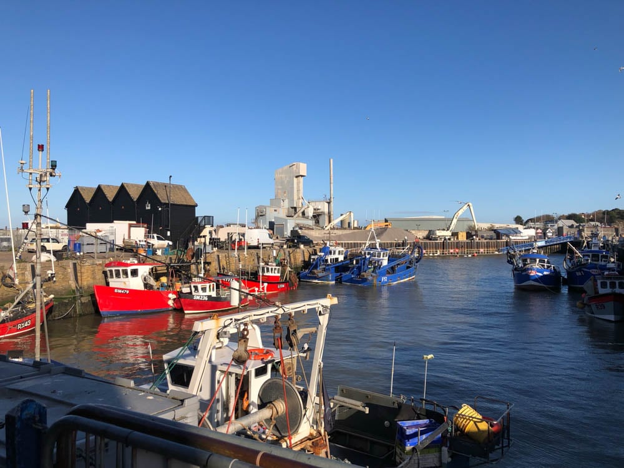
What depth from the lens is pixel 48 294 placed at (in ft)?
92.9

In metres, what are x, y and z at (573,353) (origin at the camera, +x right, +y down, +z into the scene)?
(12.16, 5.57, 21.19)

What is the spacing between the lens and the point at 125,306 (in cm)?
2920

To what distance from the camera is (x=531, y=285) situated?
4178 cm

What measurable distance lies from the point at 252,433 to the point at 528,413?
11.2 metres

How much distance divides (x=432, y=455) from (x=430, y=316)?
839 inches

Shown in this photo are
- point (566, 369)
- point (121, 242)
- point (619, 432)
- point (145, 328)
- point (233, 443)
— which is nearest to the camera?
point (233, 443)

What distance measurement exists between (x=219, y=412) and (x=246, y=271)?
3938 cm

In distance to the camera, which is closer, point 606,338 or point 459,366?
point 459,366

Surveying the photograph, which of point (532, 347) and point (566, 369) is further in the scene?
point (532, 347)

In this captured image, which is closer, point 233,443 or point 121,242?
point 233,443

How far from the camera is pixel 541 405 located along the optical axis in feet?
48.7

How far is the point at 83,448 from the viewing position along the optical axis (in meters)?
3.65

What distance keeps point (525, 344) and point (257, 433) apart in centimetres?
1950

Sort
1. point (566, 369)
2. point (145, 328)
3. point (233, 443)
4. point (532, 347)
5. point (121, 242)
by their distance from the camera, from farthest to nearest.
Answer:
point (121, 242) → point (145, 328) → point (532, 347) → point (566, 369) → point (233, 443)

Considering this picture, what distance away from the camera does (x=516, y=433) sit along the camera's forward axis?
42.1 ft

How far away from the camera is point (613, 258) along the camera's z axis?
40.8 meters

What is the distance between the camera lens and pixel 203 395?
26.3 feet

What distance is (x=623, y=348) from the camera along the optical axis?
22.1 metres

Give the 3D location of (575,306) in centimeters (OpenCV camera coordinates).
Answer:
(1992, 549, 3438)

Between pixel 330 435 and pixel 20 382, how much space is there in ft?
23.5

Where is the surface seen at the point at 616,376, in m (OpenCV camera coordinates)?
(11.93, 5.58, 17.80)

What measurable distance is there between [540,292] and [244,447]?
147 ft
